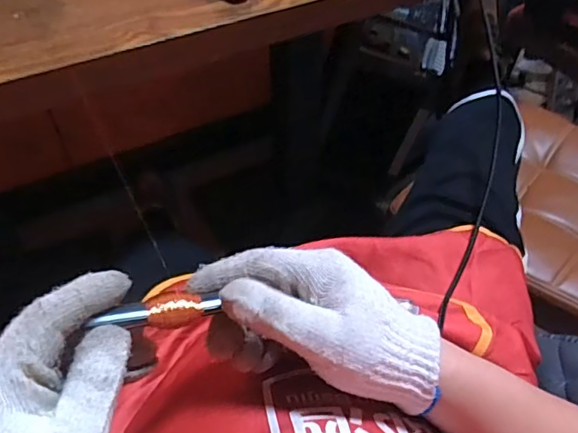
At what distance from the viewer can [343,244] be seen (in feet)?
2.006

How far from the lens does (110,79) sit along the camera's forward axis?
4.020 ft

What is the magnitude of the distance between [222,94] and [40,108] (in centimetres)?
38.8

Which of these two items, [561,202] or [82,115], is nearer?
[561,202]

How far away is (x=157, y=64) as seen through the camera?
3.961ft

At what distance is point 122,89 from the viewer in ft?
4.076

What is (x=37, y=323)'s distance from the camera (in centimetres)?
26.5

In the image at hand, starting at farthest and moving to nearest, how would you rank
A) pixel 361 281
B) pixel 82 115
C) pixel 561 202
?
pixel 82 115
pixel 561 202
pixel 361 281

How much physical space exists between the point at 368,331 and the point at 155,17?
449 mm

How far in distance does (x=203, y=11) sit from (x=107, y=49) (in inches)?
4.55

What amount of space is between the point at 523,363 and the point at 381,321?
0.858ft

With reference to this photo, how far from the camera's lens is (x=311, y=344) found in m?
0.294

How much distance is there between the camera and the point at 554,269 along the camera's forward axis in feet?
2.543

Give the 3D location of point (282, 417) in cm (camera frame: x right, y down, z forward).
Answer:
(-0.4, 12.5, 31.4)

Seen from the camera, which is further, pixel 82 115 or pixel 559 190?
pixel 82 115

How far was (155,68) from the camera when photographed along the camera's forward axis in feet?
3.982

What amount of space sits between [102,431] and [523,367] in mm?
389

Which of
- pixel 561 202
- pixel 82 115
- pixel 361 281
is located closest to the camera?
pixel 361 281

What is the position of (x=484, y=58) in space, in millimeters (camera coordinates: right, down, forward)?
(381, -296, 1094)

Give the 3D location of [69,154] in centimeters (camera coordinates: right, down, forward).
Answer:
(-50.7, -13.0, 130.4)

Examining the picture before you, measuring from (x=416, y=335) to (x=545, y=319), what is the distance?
1.850 feet

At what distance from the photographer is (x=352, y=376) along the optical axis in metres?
0.298
